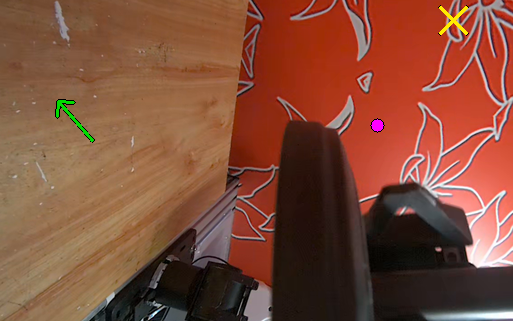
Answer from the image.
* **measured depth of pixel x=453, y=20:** 545 mm
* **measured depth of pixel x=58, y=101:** 304 mm
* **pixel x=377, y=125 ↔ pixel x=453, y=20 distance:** 249 mm
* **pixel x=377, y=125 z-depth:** 646 mm
